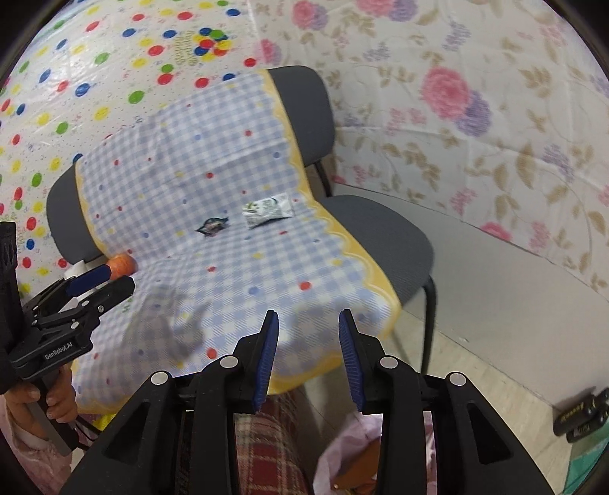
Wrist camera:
the spot at column 286, row 460 camera distance = 23.9cm.
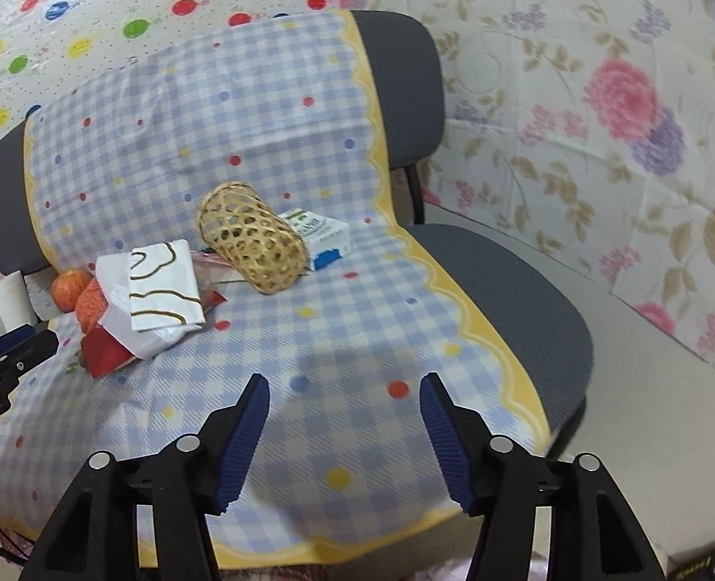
the spot at column 409, row 231 camera distance = 44.3cm.
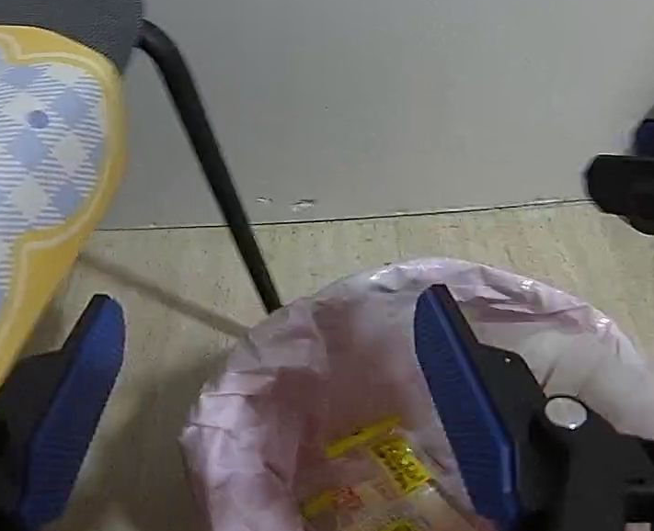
the spot at column 202, row 430 camera distance = 31.2cm.
